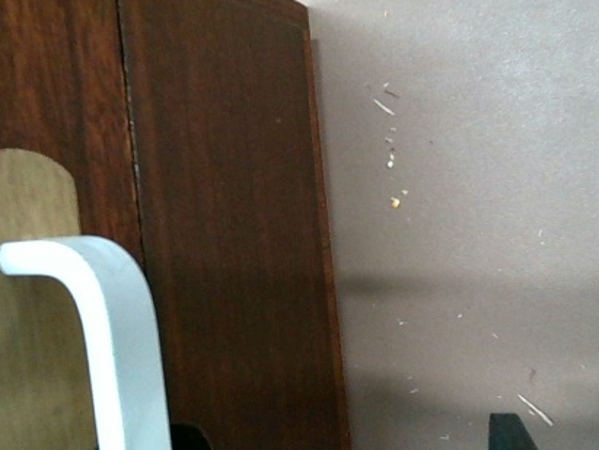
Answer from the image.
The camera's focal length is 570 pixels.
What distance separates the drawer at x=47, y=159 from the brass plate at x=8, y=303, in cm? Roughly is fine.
4 cm.
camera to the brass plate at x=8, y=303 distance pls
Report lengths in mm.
132 mm.
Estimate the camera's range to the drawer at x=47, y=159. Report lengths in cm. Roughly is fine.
14 cm.
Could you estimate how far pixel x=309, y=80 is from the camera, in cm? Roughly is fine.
26 cm.
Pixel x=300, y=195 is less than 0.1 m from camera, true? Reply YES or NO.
NO.
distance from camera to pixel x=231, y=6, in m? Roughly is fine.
0.21 m.
